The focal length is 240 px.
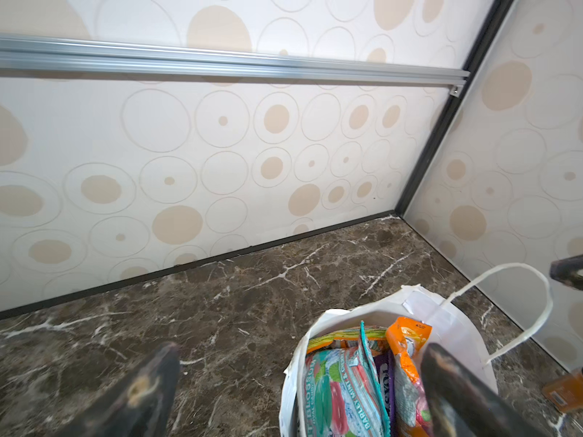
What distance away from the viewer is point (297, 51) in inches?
17.80

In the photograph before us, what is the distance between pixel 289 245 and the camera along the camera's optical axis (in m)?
0.701

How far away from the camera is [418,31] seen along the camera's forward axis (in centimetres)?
52.9

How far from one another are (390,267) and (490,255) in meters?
0.299

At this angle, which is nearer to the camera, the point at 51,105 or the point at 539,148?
the point at 51,105

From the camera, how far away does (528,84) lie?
55.6cm

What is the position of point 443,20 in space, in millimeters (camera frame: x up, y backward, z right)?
(417, -537, 343)

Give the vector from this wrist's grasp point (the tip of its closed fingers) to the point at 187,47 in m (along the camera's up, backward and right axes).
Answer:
(0.298, -0.287, -0.162)

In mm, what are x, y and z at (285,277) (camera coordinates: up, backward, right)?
(-140, -619, -14)

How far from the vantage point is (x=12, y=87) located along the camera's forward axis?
331 millimetres

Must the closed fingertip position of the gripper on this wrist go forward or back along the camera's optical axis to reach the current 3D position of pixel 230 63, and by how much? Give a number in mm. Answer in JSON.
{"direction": "forward", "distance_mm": 300}

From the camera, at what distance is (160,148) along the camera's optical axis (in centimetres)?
45.6

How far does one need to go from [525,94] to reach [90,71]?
2.868 feet

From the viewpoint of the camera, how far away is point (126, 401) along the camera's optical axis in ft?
0.228

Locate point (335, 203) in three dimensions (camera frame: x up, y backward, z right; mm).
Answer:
(46, -768, 139)

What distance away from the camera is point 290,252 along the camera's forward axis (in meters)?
0.681

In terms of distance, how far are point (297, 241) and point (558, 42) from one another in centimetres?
72.5

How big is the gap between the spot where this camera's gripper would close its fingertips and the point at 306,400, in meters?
0.203

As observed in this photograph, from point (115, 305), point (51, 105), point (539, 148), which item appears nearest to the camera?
point (51, 105)

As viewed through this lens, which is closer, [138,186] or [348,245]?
[138,186]

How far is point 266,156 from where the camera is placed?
56.5cm

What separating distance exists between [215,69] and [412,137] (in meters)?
0.602

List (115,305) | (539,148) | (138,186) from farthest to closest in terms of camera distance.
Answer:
(539,148), (115,305), (138,186)

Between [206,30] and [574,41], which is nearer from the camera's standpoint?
[206,30]

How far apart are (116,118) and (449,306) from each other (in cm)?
54.9

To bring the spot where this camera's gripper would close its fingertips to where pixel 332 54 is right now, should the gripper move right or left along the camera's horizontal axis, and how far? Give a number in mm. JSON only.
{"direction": "right", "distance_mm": 80}

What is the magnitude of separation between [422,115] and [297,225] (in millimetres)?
472
